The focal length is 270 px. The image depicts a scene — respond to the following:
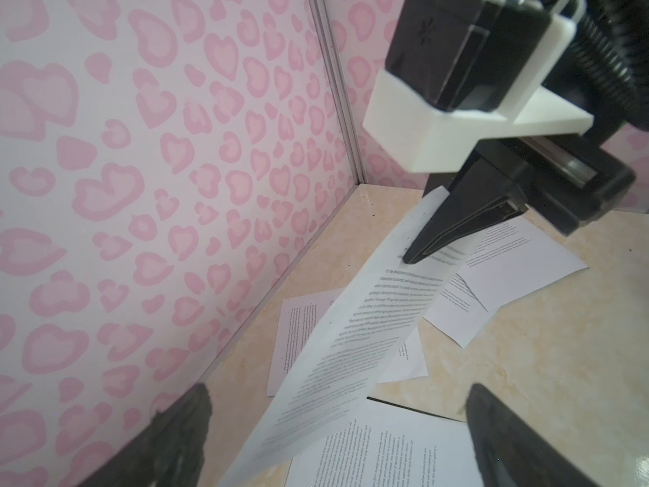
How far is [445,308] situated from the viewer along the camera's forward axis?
0.521 metres

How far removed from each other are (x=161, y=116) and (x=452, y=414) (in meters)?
0.653

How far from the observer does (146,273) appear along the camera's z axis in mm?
499

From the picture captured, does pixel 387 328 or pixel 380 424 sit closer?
pixel 387 328

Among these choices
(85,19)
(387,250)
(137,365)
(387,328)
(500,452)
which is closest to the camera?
(500,452)

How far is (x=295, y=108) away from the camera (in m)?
0.698

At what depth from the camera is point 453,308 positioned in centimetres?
51.5

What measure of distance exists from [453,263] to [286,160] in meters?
0.568

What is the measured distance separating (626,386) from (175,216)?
2.467 feet

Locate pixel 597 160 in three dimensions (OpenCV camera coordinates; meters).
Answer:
(0.111, -0.031, 0.105)

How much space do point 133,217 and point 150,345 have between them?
22.8 cm

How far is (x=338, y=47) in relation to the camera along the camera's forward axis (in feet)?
2.391

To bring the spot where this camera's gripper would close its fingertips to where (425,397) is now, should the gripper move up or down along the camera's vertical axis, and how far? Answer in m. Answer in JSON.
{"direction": "down", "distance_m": 0.180}

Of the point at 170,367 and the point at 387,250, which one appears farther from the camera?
the point at 170,367

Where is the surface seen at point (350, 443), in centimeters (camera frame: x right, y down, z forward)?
(4.1, 28.9, 41.8)

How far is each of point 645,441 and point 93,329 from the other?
785mm

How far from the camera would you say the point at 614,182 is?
0.102 metres

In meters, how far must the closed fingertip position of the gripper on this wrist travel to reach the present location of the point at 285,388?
0.102

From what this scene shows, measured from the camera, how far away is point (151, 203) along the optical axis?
488mm

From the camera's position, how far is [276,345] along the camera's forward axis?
1.924ft

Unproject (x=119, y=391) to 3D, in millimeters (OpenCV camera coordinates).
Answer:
(-363, 245, 496)

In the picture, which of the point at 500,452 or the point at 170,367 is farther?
the point at 170,367

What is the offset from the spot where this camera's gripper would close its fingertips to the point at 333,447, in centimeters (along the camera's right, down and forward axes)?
(1.2, 24.6, 32.8)

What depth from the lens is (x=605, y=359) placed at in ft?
1.265

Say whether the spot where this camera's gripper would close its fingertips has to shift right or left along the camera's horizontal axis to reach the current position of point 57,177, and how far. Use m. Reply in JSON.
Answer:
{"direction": "left", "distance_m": 0.374}

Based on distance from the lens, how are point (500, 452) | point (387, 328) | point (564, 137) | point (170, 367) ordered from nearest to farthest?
point (500, 452) < point (564, 137) < point (387, 328) < point (170, 367)

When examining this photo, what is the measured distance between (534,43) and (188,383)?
709 mm
